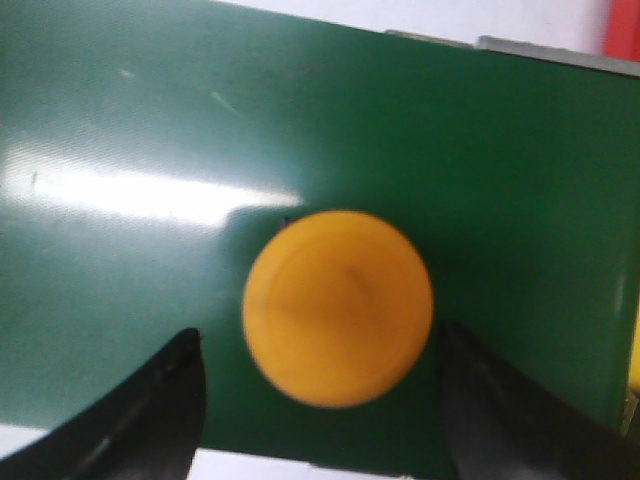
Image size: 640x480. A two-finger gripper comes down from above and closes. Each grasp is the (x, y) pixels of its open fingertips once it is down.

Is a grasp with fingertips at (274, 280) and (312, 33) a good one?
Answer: No

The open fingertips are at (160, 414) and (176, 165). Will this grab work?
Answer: No

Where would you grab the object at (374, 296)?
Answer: [[233, 372], [422, 222]]

